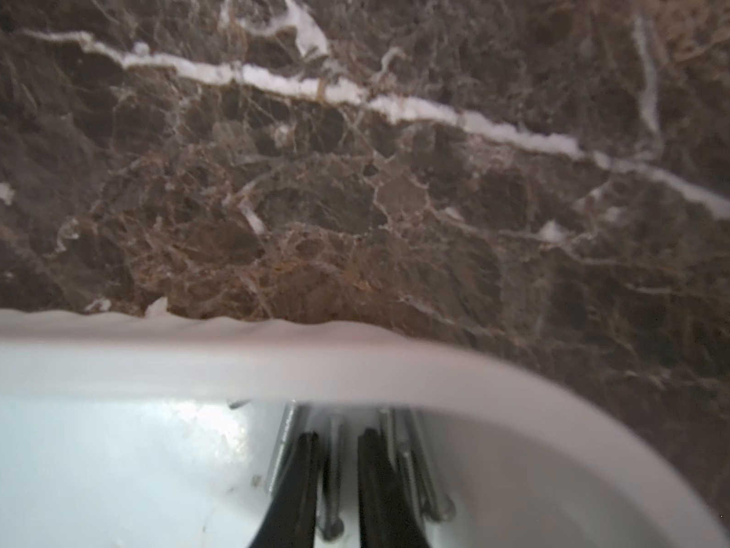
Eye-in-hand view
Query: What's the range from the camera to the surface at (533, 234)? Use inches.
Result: About 4.0 inches.
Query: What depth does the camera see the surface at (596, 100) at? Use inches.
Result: About 4.0 inches.
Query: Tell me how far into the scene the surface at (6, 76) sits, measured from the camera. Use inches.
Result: About 3.3 inches.
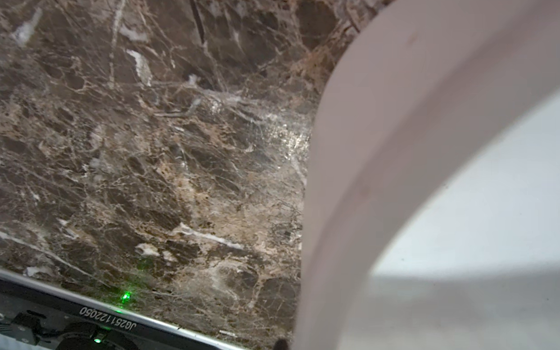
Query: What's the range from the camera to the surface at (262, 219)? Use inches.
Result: About 7.1 inches.
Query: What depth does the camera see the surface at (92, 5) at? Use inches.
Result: About 5.3 inches.
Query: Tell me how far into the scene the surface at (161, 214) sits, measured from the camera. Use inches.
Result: About 7.6 inches.
